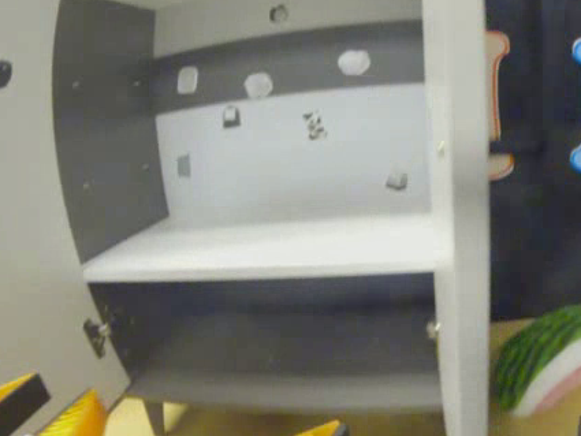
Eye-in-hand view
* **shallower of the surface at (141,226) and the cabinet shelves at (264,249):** The cabinet shelves at (264,249).
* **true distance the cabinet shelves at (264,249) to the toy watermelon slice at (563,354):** 43.8 cm.
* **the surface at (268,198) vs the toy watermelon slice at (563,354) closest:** The toy watermelon slice at (563,354).
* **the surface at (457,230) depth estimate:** 15.9 cm.
